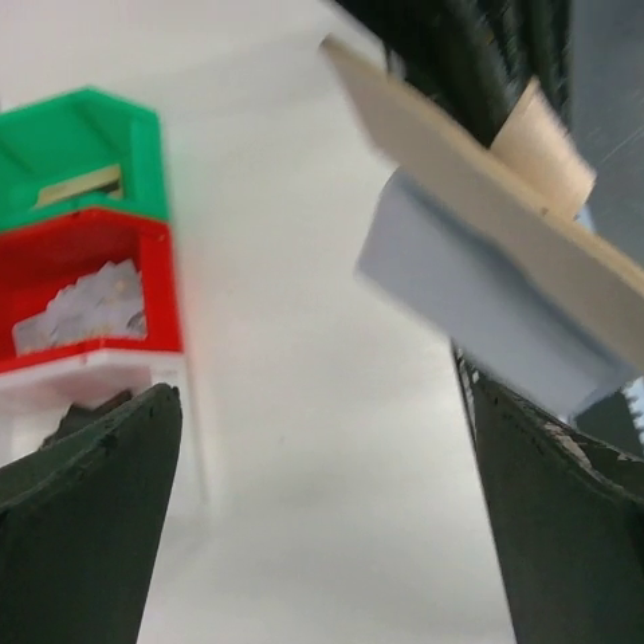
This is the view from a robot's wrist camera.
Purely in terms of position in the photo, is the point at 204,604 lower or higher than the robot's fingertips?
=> lower
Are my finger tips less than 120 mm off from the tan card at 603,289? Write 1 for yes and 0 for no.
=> 1
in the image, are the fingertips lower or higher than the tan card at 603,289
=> lower
